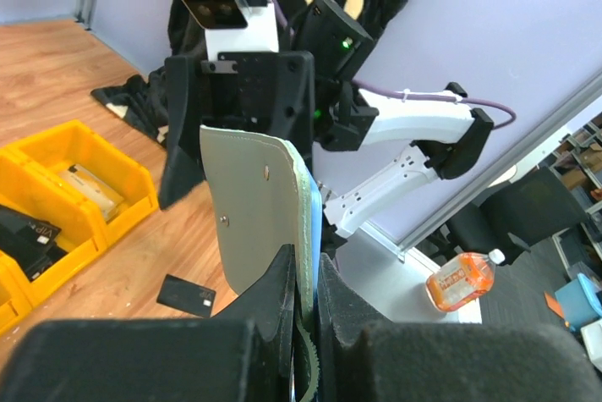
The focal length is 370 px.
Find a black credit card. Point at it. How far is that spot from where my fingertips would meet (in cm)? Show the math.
Where the fingertips would meet: at (308, 252), depth ≈ 14.9 cm
Black credit card: at (185, 296), depth ≈ 56.8 cm
Forward = object depth - fingertip depth = 56.8 - 14.9 = 41.9 cm
Right of the fingertips ≈ -19.3 cm
Down from the fingertips ≈ 12.1 cm
Straight-line distance = √(forward² + right² + down²) = √(41.9² + (-19.3)² + 12.1²) = 47.7 cm
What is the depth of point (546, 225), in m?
2.27
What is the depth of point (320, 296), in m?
0.09
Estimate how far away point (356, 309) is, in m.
0.08
